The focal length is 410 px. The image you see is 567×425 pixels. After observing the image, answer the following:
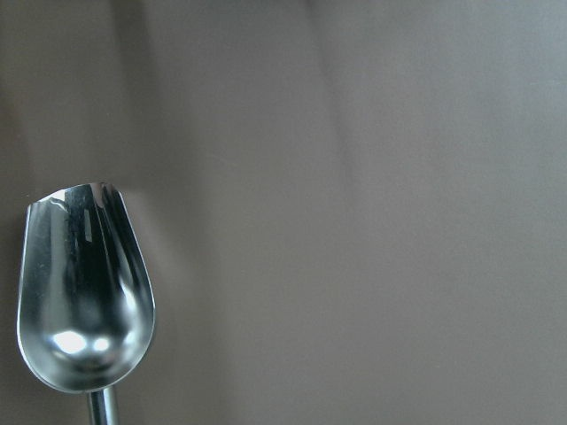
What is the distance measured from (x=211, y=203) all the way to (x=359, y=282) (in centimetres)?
13.4

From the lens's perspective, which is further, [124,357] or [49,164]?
[49,164]

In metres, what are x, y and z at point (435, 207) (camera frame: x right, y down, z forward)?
(0.120, -0.003, 0.327)

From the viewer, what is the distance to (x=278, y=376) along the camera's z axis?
1.080ft

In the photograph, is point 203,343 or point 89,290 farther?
point 203,343

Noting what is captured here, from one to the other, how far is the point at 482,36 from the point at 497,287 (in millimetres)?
201

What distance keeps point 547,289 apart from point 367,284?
0.15m

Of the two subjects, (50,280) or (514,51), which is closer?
(50,280)

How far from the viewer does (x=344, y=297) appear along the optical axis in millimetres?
328

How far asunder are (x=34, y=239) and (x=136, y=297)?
3.36 inches

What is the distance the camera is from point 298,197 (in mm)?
324

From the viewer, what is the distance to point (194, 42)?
1.040 feet

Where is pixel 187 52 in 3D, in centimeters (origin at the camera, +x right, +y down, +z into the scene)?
(-7.5, -12.3, 31.7)

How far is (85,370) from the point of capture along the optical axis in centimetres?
28.9

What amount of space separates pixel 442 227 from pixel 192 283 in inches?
8.04

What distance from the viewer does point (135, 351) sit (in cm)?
29.6

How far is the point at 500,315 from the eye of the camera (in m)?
0.33

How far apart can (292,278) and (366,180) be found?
0.320 ft

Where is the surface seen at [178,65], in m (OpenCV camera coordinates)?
(-0.082, -0.113, 0.317)

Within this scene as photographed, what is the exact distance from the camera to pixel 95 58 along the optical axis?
315 millimetres

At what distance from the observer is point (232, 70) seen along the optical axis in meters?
0.32
